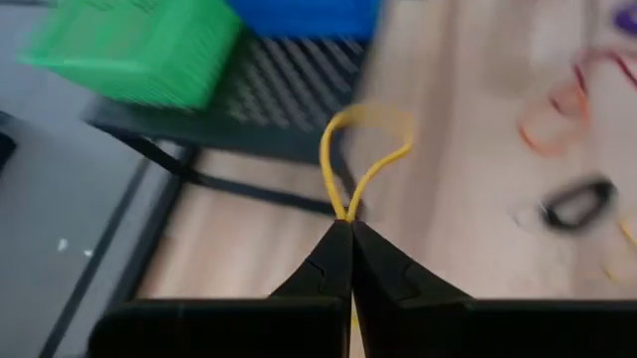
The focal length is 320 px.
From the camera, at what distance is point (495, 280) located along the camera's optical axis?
26.4 centimetres

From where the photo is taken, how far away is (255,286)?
31.3 cm

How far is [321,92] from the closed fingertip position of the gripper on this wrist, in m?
0.127

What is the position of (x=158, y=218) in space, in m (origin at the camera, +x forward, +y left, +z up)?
(0.353, 0.179, -0.040)

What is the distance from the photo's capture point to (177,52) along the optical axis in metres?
0.178

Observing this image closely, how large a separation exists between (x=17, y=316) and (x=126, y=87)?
65.93 inches

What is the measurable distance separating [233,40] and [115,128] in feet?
0.384

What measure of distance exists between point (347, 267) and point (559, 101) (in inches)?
13.31

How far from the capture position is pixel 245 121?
0.217 metres

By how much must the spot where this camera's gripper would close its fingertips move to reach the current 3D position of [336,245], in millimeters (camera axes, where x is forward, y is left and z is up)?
(-25, 6, 2)

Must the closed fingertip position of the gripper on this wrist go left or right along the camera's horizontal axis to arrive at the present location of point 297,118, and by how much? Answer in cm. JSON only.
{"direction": "left", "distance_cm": 2.6}

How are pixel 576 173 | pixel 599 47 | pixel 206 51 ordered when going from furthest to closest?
pixel 599 47, pixel 576 173, pixel 206 51

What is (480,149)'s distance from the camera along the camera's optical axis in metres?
0.309

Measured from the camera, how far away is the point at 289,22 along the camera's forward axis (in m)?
0.213

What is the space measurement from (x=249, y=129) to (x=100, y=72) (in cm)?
9.5

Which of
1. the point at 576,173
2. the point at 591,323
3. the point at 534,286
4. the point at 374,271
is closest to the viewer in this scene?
the point at 591,323

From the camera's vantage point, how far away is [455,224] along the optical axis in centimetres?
28.9

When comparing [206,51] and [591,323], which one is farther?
[206,51]

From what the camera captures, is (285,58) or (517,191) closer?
(285,58)

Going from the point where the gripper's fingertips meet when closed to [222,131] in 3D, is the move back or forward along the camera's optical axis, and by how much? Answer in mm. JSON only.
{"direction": "forward", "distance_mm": 109}

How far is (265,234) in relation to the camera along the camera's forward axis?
33.2 cm

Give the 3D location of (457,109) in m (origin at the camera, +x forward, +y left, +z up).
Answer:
(0.331, -0.141, 0.074)

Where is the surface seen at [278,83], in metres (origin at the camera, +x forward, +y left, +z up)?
(0.222, 0.030, 0.068)

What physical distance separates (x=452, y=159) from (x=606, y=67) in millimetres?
174

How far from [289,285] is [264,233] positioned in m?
0.276

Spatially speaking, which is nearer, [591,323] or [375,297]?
[591,323]

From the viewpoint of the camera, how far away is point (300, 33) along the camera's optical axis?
22.3 centimetres
